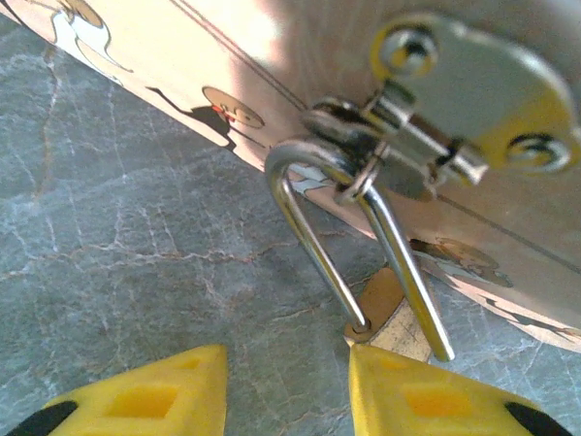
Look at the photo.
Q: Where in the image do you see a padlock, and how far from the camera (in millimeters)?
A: (387, 306), 94 mm
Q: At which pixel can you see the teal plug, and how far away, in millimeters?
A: Not visible.
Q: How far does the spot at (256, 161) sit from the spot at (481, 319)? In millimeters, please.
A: 92 mm.
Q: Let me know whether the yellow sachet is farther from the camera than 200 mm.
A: Yellow sachet not found.
